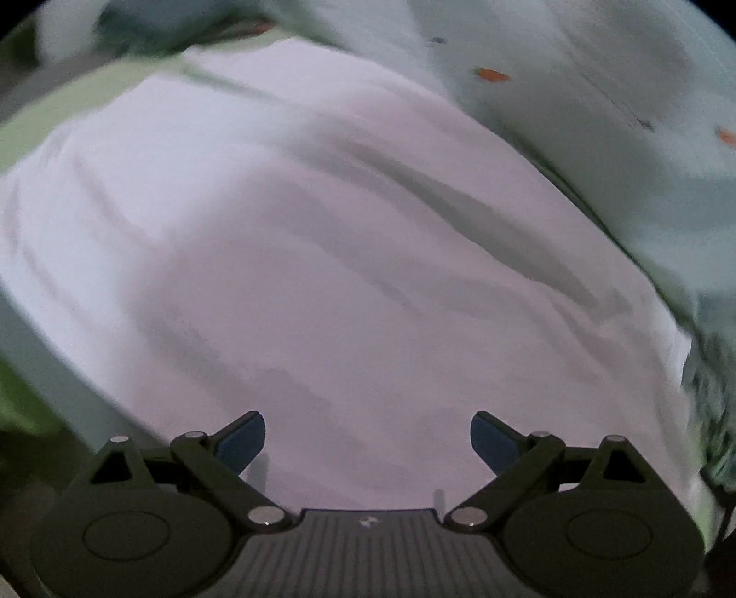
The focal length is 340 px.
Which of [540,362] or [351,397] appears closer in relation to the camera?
[351,397]

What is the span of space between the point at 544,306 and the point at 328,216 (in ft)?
0.768

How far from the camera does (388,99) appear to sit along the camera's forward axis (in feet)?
1.382

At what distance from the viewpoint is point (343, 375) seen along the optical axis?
0.231 m

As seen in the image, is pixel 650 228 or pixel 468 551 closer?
pixel 468 551

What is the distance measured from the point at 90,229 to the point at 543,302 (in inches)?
17.05

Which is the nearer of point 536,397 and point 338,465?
point 338,465

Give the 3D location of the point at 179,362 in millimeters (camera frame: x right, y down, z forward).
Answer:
(-118, 21, 195)

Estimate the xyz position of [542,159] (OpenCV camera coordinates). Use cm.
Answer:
(33.4, -31.9, 53.1)

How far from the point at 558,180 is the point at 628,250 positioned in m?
0.223

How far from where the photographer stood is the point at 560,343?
319 mm

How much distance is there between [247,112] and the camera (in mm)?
327

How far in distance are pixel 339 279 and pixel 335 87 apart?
13.36 inches

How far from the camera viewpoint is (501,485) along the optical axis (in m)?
0.069

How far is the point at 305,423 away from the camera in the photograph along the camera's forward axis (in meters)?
0.207

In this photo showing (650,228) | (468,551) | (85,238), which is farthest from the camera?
(650,228)

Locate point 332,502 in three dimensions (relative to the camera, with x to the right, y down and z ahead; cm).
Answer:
(-2.0, 10.6, 19.0)

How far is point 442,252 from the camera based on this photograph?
304 mm

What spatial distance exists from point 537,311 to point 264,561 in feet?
1.101

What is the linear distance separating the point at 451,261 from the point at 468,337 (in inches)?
2.89

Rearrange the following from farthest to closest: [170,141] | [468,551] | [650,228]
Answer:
[650,228] > [170,141] > [468,551]

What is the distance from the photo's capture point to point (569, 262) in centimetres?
38.0

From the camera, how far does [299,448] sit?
19.9cm
